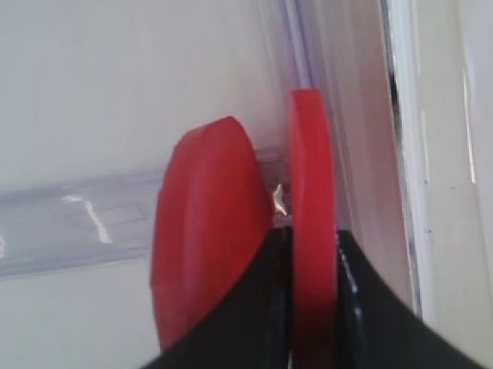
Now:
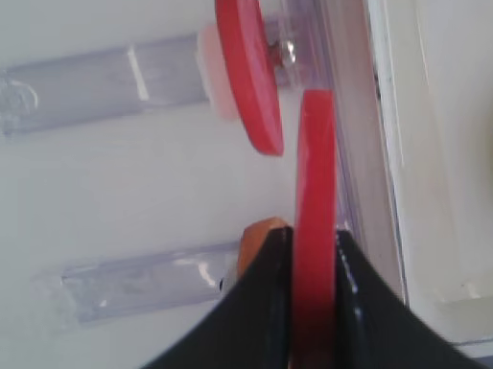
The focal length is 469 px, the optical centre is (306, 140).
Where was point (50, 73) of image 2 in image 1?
out of view
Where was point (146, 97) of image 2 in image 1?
[107, 240]
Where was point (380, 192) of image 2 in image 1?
hidden
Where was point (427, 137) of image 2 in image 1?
[474, 296]
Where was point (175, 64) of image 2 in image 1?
[143, 203]
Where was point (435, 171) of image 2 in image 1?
[483, 335]
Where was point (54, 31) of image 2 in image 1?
out of view
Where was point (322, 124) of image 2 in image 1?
moved
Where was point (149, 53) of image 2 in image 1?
[109, 189]
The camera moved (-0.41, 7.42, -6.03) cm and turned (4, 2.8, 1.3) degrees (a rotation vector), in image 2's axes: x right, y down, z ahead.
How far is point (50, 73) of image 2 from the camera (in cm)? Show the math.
In image 1: out of view, so can't triangulate
Estimated depth ~ 23.2 cm
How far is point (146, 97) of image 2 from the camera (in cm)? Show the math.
In image 1: (107, 240)
Lens distortion: small
Without the rotation = (107, 240) rotated by (-4, -2.8, -1.3) degrees = (78, 282)
Disparity in y = 282 - 97 = 185 px
Pixels from centre = 282 - 140 = 142 px
Depth = (focal length * move down - pixels from centre * move ahead) / disparity = (469 * 7.42 - 142 * (-6.03)) / 185 = (3479.98 - (-856.26)) / 185 = 4336.24 / 185 = 23.4 cm
